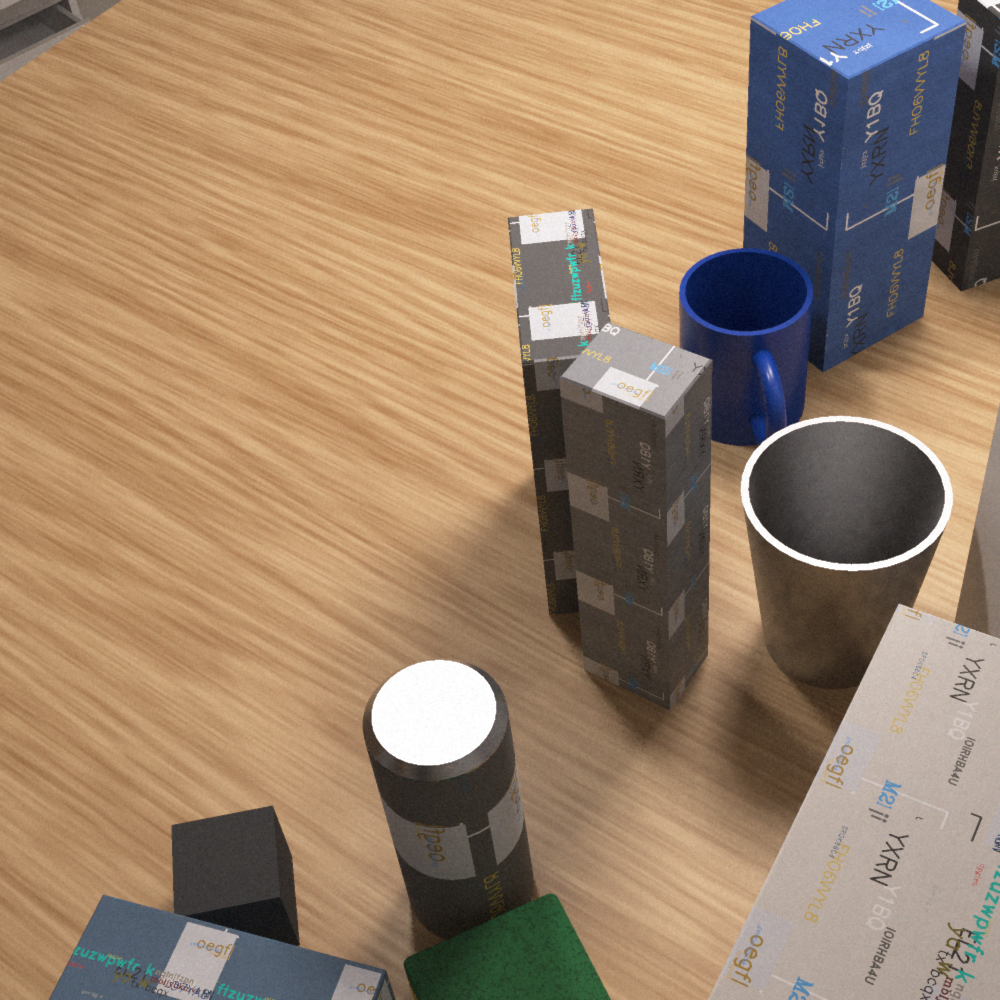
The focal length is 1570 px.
Q1. What is the depth value of the box located at column 640, row 508 (cm)? Tell me briefly.
A1. It's about 62.0 cm away.

Q2. depth from camera for the block located at column 236, row 874
[cm] Tell me briefly.
A2. 63.1 cm.

Q3. how far the block located at column 236, row 874 from the box located at column 640, row 508
[cm] Tell me briefly.
A3. About 21.9 cm apart.

Q4. the camera and the spot at column 940, row 699 more than 60 cm apart?
A4. No.

